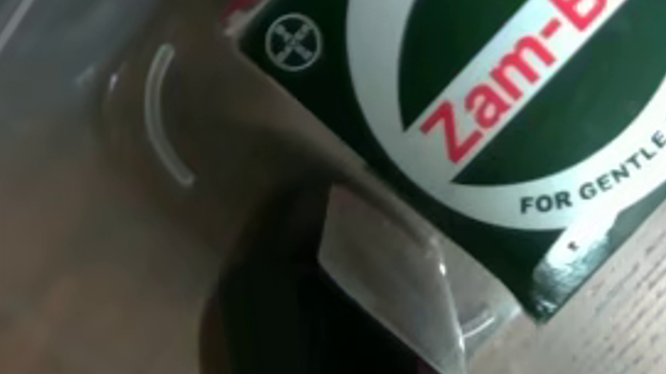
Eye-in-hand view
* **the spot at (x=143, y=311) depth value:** 200 mm
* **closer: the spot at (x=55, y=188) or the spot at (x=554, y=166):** The spot at (x=554, y=166)
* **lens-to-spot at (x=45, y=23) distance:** 183 mm
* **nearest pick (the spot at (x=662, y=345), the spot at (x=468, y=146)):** The spot at (x=468, y=146)
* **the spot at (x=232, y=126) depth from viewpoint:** 187 mm
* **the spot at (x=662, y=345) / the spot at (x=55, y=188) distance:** 154 mm
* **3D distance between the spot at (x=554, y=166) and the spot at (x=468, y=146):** 13 mm
